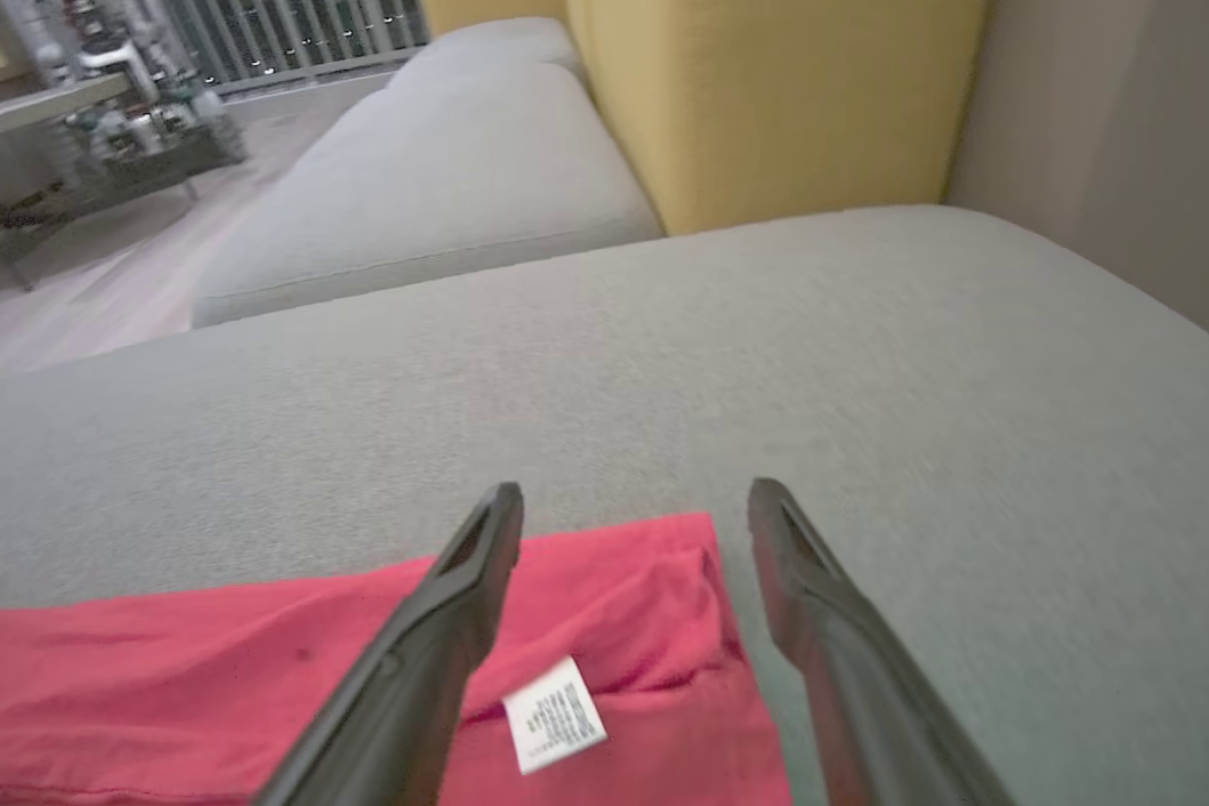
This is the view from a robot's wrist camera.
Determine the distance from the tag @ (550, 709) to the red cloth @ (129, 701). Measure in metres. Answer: ~0.159 metres
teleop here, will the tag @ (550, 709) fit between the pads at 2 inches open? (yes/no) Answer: Yes
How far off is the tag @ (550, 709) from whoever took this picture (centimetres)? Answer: ~17.5 centimetres
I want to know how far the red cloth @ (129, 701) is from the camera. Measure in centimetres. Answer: ~19.9 centimetres
